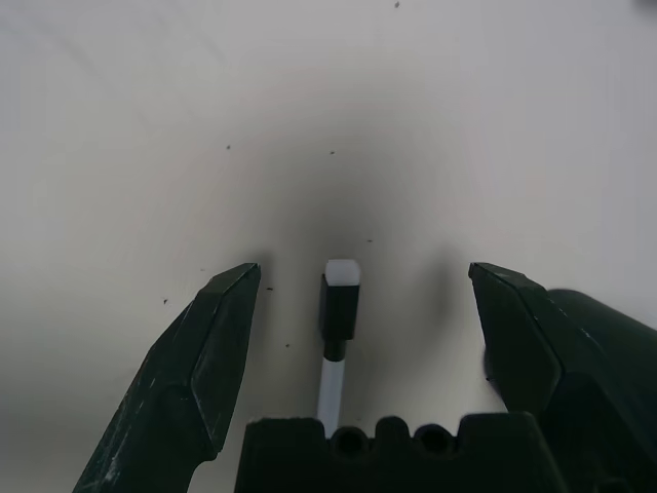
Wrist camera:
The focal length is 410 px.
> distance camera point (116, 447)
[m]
0.063 meters or so.
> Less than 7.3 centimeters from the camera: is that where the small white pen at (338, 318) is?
No.
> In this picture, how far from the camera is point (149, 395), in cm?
It's about 7.1 centimeters away.
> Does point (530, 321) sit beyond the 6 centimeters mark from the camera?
Yes.
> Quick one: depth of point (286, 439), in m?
The camera is 0.061 meters from point (286, 439).
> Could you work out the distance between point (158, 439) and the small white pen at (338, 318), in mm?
It comes to 87 millimeters.
